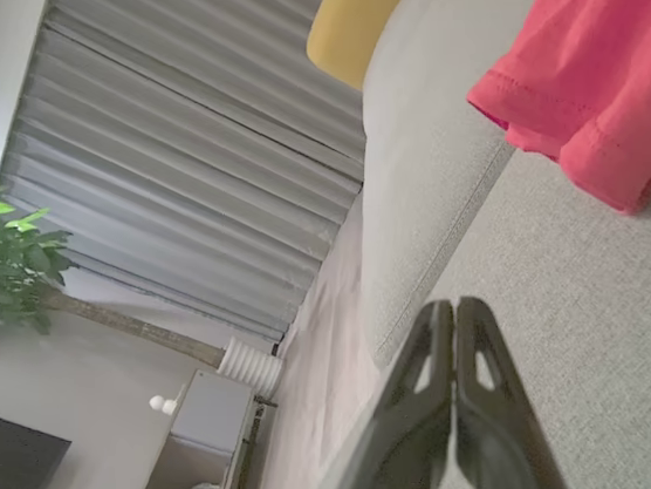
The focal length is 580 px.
Work out how far pixel 472,191 is from the camera's viewpoint.
Answer: Roughly 59 cm.
Work out how far pixel 223,188 is from the camera's viewpoint.
Answer: Roughly 401 cm.
Work out how far pixel 249,287 is from the camera's viewpoint.
Answer: Roughly 428 cm.
Work out how far pixel 204,393 is from the camera's viewpoint.
Answer: Roughly 316 cm.
Work out how far pixel 8,419 is from the camera's viewpoint.
Answer: Roughly 301 cm.
Work out how far pixel 255,480 is from the camera's viewpoint.
Answer: Roughly 296 cm.
For this image, determine the depth of pixel 201,209.
Answer: Roughly 409 cm from the viewpoint.
